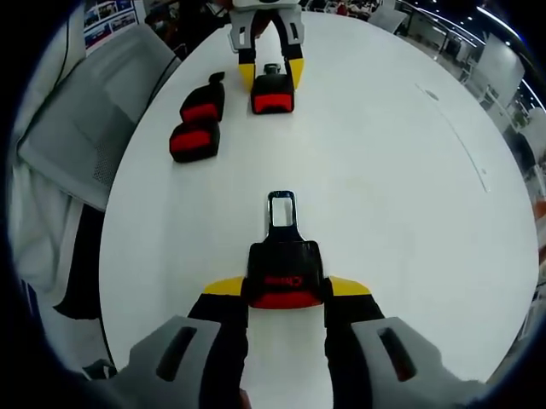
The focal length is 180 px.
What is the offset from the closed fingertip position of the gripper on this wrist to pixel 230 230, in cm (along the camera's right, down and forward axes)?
(-4.3, -4.0, 2.1)

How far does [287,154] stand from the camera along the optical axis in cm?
18.0

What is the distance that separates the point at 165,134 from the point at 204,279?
197 mm

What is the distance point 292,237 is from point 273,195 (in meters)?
0.04

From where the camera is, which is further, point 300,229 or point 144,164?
point 144,164

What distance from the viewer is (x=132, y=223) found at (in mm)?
146

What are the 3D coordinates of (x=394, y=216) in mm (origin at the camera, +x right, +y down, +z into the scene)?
(116, 13, 151)

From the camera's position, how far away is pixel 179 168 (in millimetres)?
174

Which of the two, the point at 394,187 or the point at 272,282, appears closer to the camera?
the point at 272,282

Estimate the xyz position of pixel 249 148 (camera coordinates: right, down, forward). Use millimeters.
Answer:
(-29, -59, 184)

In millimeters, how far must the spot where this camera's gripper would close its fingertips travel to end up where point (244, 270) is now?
32

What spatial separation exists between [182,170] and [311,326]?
19.2cm

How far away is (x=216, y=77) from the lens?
0.805 feet

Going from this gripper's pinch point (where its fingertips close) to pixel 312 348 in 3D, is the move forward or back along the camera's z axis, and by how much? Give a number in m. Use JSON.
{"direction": "back", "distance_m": 0.022}

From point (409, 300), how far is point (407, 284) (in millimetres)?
17

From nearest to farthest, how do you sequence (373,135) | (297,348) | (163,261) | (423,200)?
(297,348) → (163,261) → (423,200) → (373,135)

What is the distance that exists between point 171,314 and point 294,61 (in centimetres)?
31.6

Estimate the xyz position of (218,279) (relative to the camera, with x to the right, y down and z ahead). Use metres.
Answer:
(-0.046, 0.059, 0.128)

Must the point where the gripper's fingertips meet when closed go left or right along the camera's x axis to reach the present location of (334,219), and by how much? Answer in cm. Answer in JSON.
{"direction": "right", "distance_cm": 4.6}

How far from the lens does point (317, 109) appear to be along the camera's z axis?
217 millimetres

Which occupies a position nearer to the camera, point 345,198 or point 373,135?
point 345,198

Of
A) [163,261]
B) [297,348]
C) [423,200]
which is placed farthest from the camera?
[423,200]

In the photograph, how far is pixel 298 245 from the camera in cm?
12.3

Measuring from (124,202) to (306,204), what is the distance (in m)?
0.20

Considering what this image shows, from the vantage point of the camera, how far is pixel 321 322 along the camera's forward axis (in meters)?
0.11

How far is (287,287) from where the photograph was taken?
0.10m

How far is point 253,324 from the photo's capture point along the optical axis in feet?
0.37
